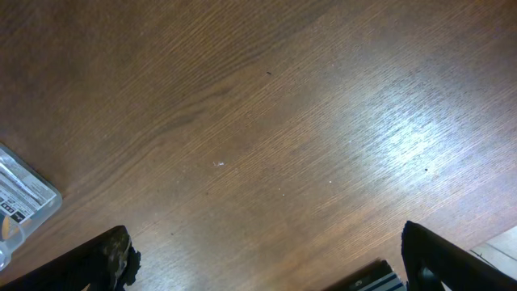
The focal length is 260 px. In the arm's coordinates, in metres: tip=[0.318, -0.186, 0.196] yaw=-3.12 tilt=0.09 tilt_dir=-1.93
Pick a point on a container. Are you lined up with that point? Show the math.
Container: at (31, 199)
Going straight down, the gripper lands at: (250, 113)
Error right in the picture ≈ -0.237 m
Error up in the picture ≈ -0.085 m
Picture right, in the arm's axes = (cos(yaw), sin(yaw)) = (cos(-3.12), sin(-3.12)) = (-1.000, -0.022)
Picture up, in the arm's axes = (-sin(yaw), cos(yaw)) = (0.022, -1.000)
Move = error right × picture right + error up × picture up = -0.237 × (-1.000, -0.022) + (-0.085) × (0.022, -1.000) = (0.235, 0.090) m
Target = tip + move = (0.318, -0.186) + (0.235, 0.090) = (0.553, -0.096) m
Distance to move = √(0.235² + 0.090²) = 0.252 m
Lined up (within 0.02 m)? 0.252 ≥ 0.02, so no
